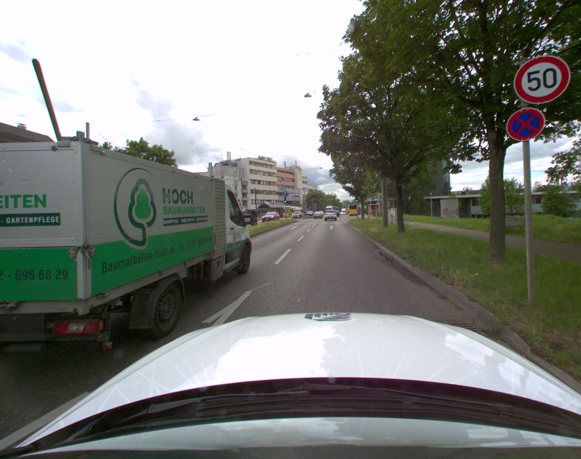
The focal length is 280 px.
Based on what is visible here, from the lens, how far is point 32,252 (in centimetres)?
205

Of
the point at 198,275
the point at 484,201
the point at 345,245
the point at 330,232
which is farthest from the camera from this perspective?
the point at 484,201

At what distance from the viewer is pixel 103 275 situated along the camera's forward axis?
2.62m

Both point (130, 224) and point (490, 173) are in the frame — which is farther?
point (490, 173)

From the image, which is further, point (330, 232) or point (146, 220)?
point (330, 232)

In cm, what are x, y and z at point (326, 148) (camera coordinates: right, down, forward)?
(177, -377, 1301)

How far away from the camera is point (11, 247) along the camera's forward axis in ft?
6.28

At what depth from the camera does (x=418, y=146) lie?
1180 centimetres

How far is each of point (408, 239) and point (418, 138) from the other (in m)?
3.85

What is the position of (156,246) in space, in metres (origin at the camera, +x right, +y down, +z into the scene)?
(-1.46, 0.17, 3.37)

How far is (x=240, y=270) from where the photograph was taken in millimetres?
6758

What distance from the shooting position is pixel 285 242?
531 inches

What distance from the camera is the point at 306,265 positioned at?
7.85m

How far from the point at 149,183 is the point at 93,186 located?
74 centimetres

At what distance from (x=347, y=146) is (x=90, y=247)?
422 inches

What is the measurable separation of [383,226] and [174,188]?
53.3 ft

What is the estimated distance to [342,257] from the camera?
876 cm

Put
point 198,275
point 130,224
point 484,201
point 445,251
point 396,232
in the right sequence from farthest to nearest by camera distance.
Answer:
1. point 484,201
2. point 396,232
3. point 445,251
4. point 198,275
5. point 130,224

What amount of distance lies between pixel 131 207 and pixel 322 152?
514 inches

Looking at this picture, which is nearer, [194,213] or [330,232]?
[194,213]

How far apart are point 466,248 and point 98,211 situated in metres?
8.37

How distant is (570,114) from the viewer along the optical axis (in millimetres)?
4771

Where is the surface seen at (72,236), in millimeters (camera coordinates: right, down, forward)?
(-1575, 37, 2299)
